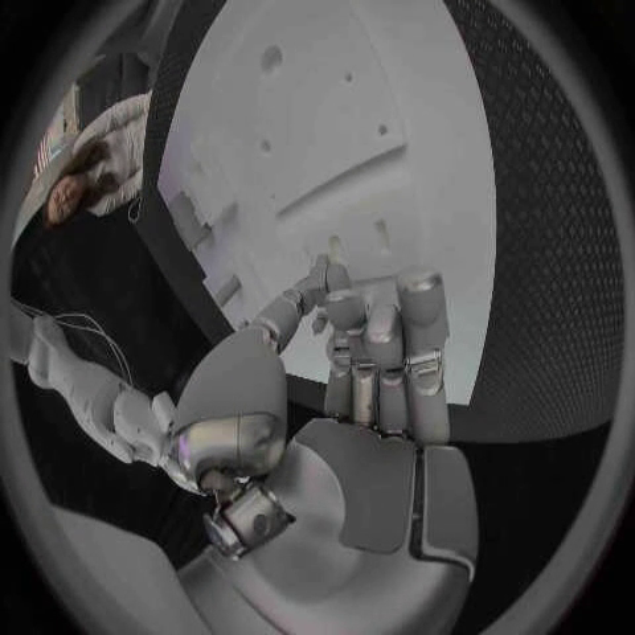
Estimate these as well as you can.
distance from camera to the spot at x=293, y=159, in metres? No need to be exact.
It's roughly 0.11 m from the lens.
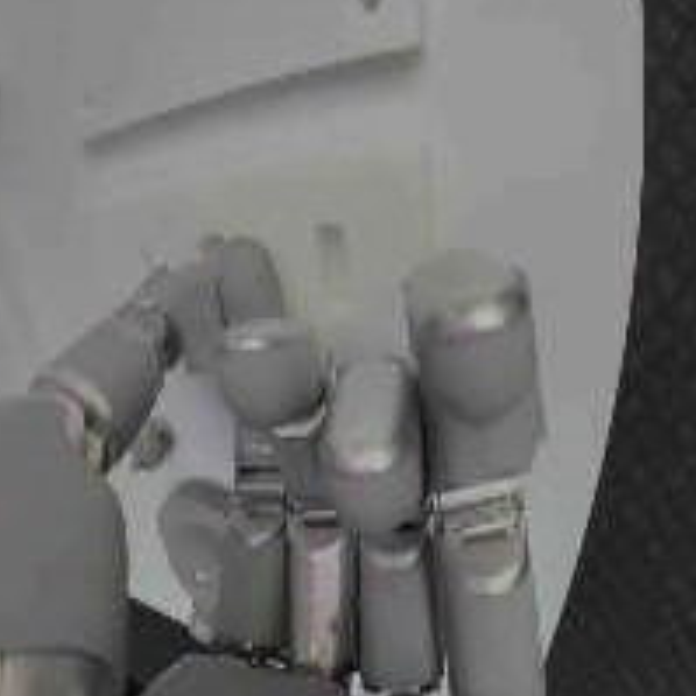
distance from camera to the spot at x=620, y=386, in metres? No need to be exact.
It's roughly 0.13 m from the lens.
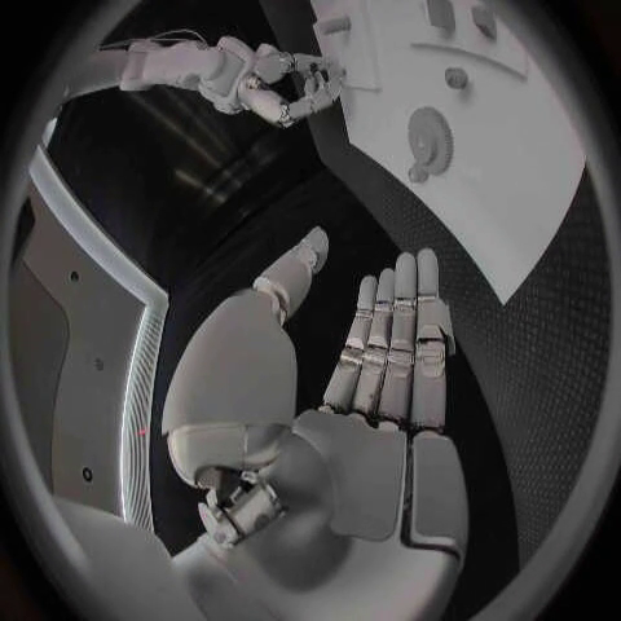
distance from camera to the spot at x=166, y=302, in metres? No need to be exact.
It's roughly 1.41 m from the lens.
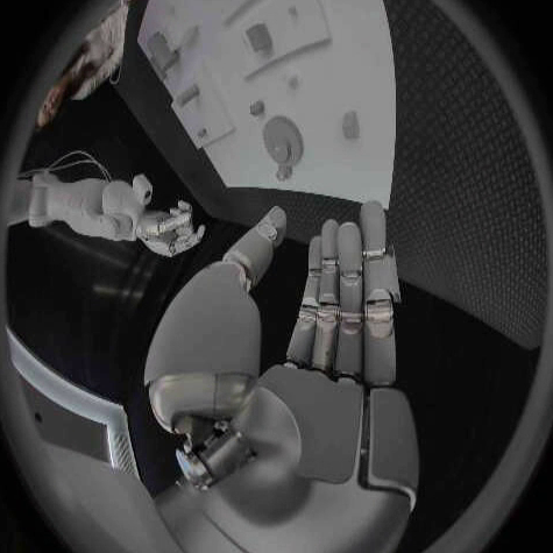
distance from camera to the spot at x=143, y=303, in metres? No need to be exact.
It's roughly 1.14 m from the lens.
